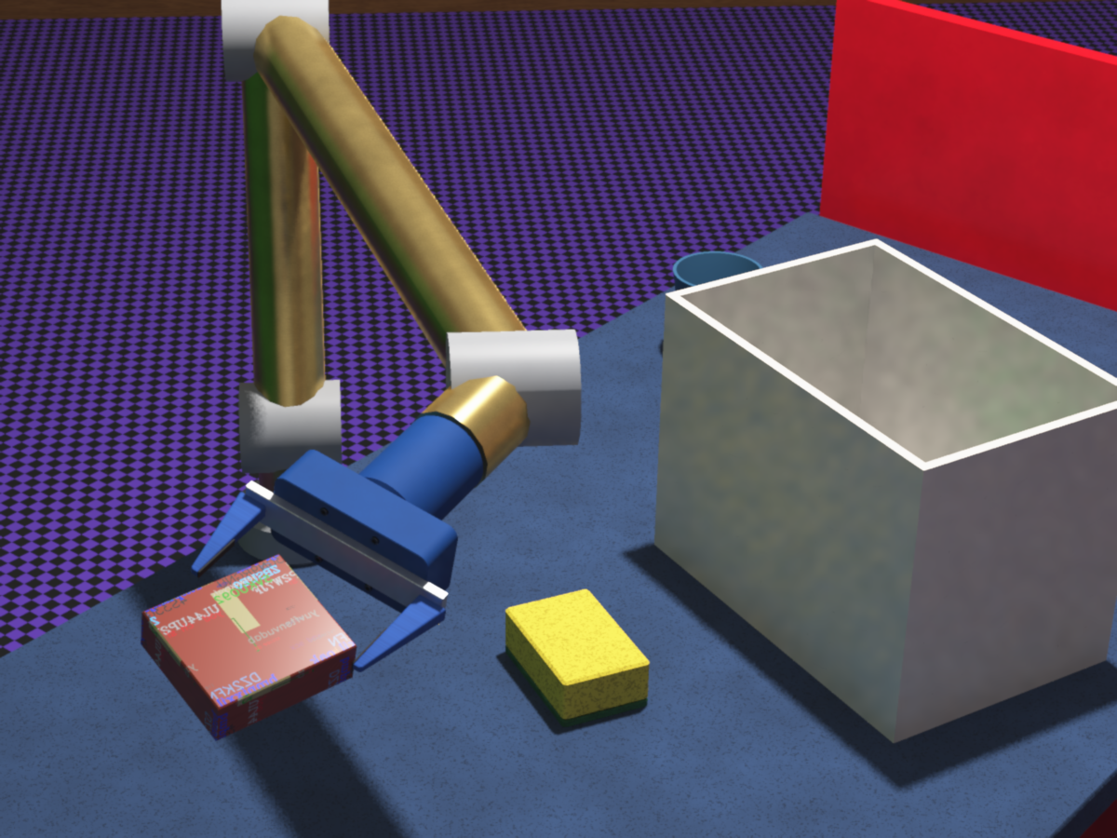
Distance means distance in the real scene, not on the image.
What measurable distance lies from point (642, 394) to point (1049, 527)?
0.531 metres

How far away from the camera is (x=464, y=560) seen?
1.809 metres

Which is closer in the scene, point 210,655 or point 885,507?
point 210,655

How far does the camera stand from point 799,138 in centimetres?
437.2

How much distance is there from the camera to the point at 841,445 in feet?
5.180

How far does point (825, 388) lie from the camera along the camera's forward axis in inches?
72.92

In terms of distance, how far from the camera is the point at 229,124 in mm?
4380

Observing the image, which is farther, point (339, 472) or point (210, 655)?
point (339, 472)

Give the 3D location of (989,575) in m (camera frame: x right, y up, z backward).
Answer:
(0.296, -0.108, -1.590)

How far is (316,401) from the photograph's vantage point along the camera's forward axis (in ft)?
5.768

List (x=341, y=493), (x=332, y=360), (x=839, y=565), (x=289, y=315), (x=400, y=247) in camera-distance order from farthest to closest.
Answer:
(x=332, y=360)
(x=289, y=315)
(x=839, y=565)
(x=400, y=247)
(x=341, y=493)

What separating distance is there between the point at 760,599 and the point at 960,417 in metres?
0.215

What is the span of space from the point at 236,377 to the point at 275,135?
1823mm

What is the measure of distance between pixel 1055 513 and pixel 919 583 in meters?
0.120

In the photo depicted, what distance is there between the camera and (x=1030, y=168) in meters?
2.267

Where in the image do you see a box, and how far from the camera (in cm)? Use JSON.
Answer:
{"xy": [247, 646], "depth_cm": 120.1}

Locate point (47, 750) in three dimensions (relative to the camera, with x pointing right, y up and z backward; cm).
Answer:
(-35.1, -22.7, -158.8)

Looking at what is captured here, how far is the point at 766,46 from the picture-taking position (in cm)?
481.2
